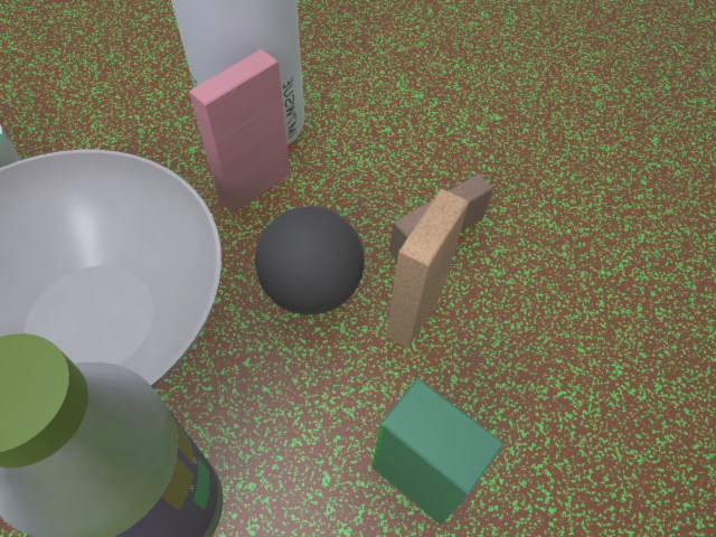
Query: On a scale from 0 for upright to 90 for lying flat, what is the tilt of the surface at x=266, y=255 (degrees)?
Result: 38
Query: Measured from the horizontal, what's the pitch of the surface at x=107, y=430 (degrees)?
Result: 66
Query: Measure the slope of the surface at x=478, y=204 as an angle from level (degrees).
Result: 89
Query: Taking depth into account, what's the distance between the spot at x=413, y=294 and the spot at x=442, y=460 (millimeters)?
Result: 78
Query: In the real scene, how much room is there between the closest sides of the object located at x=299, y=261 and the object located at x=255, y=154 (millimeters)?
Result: 42
